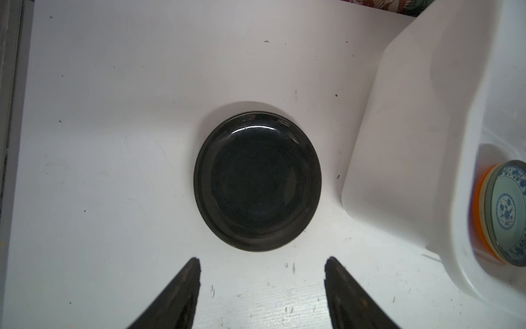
What does the black plate at (258, 173) measure across? Measure in m. No need to be exact. Reply in plain English.
=> Close to 0.15 meters.
What depth does the camera see the black plate at (258, 173) at? Measure in m. No need to be exact. Reply in plain English.
=> Approximately 0.23 meters.
Checking: how far is the white rectangular plastic tub at (475, 124) from the black plate at (258, 173)? Measure in m. No need to be exact. Reply in plain English.
=> It's about 0.18 meters.
